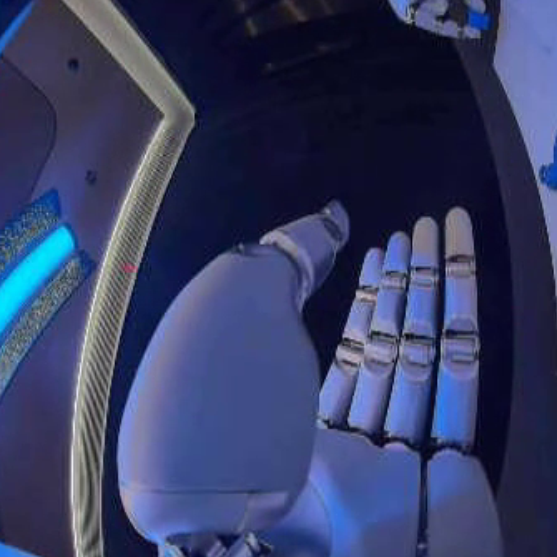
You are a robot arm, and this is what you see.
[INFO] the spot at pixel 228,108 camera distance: 1.36 metres.
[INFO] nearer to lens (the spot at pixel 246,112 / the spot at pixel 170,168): The spot at pixel 246,112.
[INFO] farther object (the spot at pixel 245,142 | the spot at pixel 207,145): The spot at pixel 207,145.
